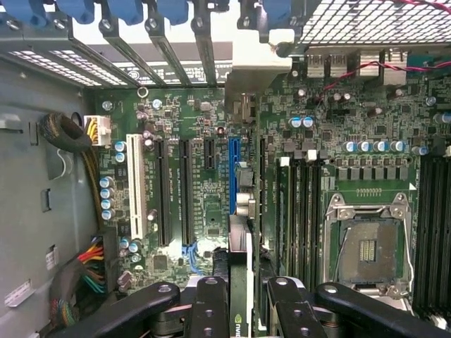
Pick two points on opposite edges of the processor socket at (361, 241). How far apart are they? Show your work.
Real size: about 7.3 cm
Endpoints: (323, 241), (405, 241)
Size in pixels = 405 - 323 = 82 px
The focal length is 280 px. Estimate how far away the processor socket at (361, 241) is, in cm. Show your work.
Distance = focal length * real size / size in pixels = 280 * 7.3 / 82 = 24.9 cm
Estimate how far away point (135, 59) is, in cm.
15.7
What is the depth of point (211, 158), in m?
0.228
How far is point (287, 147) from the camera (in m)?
0.230
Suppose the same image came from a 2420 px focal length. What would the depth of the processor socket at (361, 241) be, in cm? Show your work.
Distance = focal length * real size / size in pixels = 2420 * 7.3 / 82 = 215.4 cm
